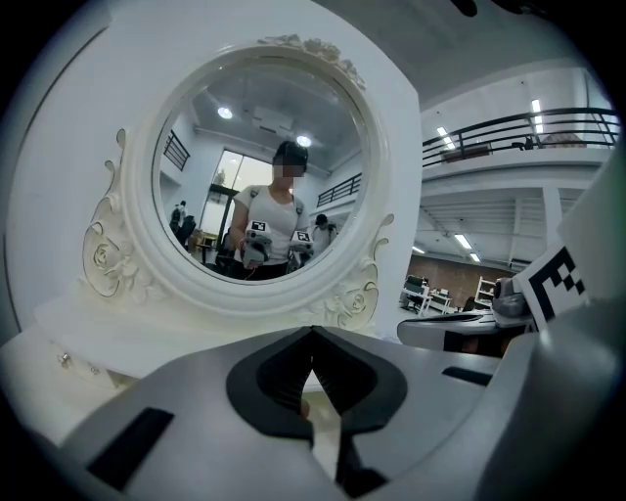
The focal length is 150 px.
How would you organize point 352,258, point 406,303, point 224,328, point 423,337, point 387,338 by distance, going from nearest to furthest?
point 423,337 < point 224,328 < point 352,258 < point 387,338 < point 406,303

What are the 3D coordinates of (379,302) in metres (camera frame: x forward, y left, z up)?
(0.386, -0.190, -0.143)

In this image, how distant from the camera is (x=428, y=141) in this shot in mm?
2080

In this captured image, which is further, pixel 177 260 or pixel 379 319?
pixel 379 319

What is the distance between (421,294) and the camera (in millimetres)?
4019

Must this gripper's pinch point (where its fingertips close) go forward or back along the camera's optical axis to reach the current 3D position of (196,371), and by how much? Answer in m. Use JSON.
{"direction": "back", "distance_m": 0.067}

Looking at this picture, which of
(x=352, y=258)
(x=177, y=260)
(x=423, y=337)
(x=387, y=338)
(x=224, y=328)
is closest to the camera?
(x=423, y=337)

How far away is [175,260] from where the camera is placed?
7.27 inches

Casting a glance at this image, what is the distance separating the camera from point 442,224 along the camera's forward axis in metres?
2.988

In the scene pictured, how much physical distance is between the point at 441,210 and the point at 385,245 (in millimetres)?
3376

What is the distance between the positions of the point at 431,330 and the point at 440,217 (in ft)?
13.209

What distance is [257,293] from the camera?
239mm

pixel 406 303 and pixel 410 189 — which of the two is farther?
pixel 406 303

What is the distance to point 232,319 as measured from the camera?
0.232 metres

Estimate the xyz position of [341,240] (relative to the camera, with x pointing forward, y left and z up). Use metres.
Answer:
(0.311, -0.064, 0.026)

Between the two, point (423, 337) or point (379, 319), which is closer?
point (423, 337)

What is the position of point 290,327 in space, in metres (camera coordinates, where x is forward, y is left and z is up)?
(0.278, 0.044, -0.151)

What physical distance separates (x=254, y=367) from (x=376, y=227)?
13.03 inches

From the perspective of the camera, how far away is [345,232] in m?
0.316

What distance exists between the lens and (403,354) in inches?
2.16

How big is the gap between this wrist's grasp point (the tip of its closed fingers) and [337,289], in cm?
20.5

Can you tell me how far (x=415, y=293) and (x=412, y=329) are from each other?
17.152 feet

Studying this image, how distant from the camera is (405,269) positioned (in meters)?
0.459

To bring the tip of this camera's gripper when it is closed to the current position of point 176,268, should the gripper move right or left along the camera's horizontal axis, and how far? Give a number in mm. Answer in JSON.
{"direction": "left", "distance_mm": 218}

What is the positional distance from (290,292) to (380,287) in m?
0.260

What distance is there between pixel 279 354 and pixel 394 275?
0.443 metres

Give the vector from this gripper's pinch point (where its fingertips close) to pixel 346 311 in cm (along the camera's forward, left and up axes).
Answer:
(19.3, -6.8, -7.5)
